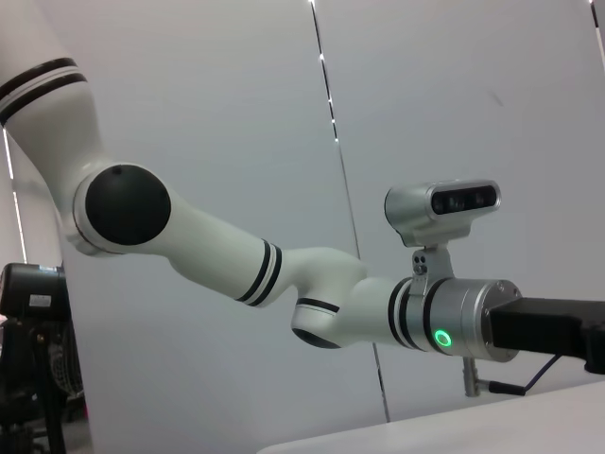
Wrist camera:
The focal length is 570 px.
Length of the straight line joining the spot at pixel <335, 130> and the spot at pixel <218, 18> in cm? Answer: 24.0
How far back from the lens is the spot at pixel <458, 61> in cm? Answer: 87.8
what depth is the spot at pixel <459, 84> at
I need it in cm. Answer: 87.7
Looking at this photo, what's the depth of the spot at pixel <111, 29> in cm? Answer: 85.5
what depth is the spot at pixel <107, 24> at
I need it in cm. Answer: 85.5
